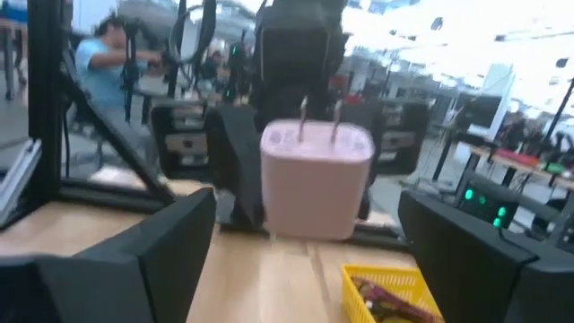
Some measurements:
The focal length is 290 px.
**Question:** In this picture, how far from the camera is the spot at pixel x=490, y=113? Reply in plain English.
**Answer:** The spot at pixel x=490, y=113 lies at roughly 388.4 centimetres from the camera.

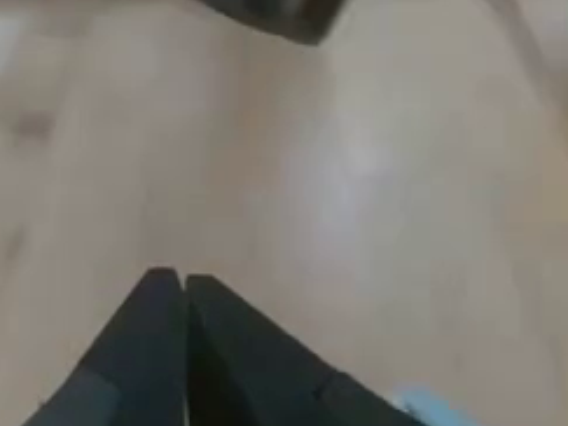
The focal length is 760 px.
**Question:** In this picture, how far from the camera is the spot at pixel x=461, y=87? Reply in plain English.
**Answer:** The spot at pixel x=461, y=87 lies at roughly 39.5 centimetres from the camera.

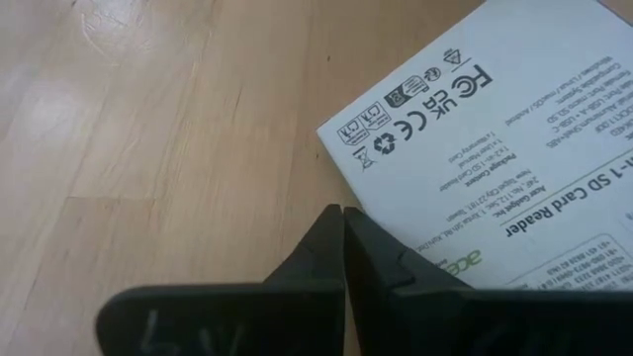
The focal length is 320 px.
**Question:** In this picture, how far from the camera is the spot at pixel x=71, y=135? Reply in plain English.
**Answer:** The spot at pixel x=71, y=135 lies at roughly 14.0 centimetres from the camera.

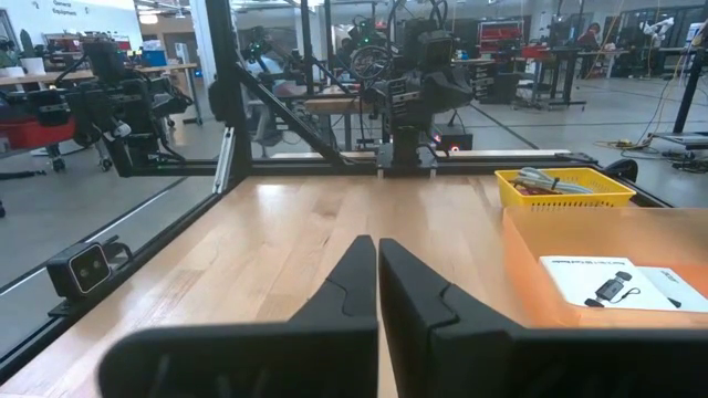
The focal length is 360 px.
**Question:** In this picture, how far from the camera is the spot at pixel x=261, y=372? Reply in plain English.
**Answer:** The spot at pixel x=261, y=372 lies at roughly 3.7 centimetres from the camera.

